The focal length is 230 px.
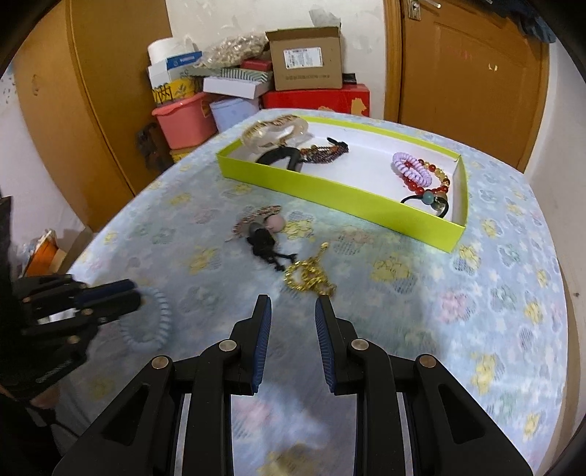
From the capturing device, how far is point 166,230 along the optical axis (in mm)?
220

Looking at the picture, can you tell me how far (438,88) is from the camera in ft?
1.968

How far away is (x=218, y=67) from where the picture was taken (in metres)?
0.554

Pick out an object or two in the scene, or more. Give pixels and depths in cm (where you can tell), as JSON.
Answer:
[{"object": "gold chain", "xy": [310, 278]}, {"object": "lime-green tray", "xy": [329, 190], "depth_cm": 19.5}, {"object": "black trinket", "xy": [265, 245], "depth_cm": 17.5}, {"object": "brown door", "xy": [468, 66]}, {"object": "table stand stacked boxes", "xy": [303, 62], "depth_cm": 58.6}, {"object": "beaded clip", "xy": [252, 216], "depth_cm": 21.2}]

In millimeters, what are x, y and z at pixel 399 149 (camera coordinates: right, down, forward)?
(145, -130, 258)

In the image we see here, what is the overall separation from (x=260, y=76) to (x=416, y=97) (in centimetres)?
62.3

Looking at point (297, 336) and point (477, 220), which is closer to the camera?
point (297, 336)

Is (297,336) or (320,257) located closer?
(297,336)

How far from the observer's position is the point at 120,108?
1.728 feet

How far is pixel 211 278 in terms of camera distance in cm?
17.4

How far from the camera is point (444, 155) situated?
223 millimetres

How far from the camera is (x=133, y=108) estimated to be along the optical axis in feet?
1.900

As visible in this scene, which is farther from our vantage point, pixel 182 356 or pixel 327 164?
pixel 327 164

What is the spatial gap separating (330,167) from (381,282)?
0.518ft

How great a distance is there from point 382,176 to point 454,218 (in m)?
0.096

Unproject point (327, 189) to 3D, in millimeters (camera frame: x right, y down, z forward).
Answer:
(32, -50, 195)

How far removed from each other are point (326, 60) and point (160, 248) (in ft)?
2.549

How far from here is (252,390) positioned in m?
0.065
